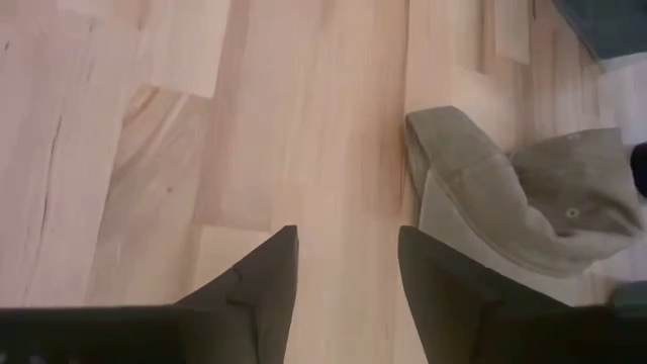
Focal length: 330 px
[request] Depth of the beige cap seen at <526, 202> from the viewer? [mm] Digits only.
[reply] 192
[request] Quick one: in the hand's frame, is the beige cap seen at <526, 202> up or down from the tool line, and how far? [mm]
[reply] down by 22
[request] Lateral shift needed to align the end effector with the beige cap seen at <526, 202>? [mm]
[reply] right by 108
